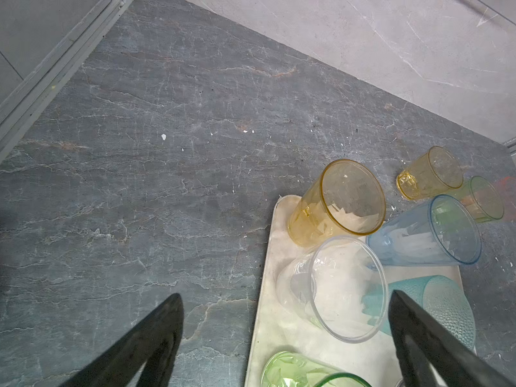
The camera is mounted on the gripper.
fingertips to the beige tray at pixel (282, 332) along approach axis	0.112m
